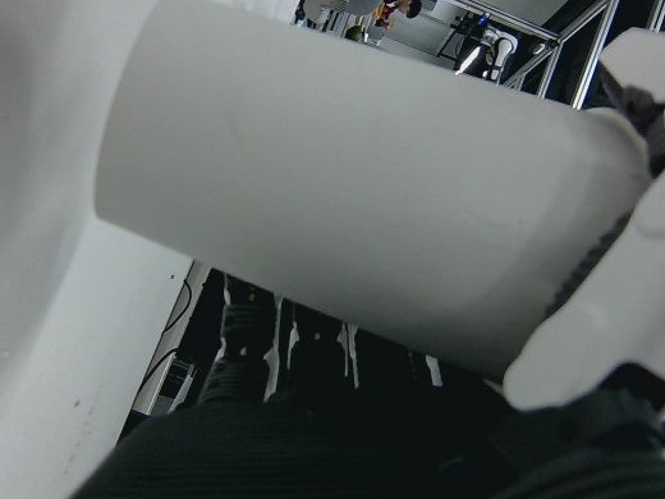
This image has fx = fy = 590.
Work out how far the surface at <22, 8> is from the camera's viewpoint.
0.136 m
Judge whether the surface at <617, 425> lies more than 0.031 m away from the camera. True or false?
true
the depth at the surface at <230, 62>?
0.099 m
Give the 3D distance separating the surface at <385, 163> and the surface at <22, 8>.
0.100 m
